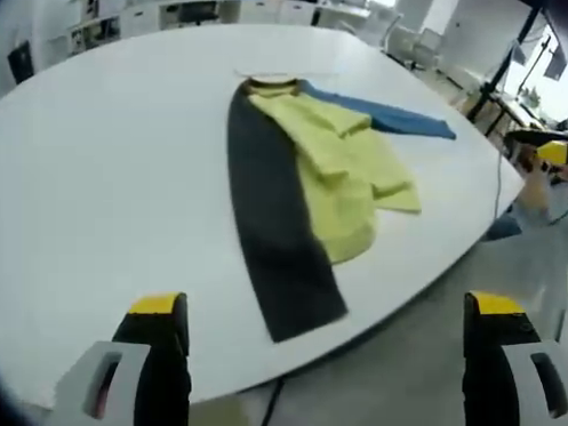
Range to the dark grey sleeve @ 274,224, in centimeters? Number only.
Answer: 28.6
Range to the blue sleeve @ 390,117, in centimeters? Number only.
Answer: 49.9
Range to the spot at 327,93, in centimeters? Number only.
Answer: 52.0
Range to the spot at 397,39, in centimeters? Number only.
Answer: 254.9
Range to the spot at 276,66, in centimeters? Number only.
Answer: 57.9
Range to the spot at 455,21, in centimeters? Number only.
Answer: 279.3
